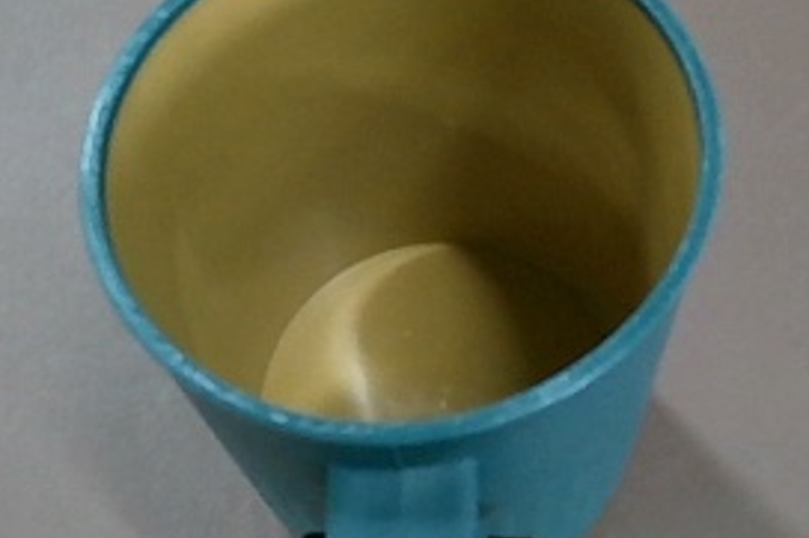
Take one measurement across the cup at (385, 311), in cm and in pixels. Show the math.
Physical size: about 6.8 cm
Edges: (204, 414), (719, 123)
Apparent size = sqrt((719 - 204)^2 + (414 - 123)^2) = 592 px
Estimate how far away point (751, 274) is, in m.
0.251
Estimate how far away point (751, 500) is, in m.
0.225
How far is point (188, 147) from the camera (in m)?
0.158
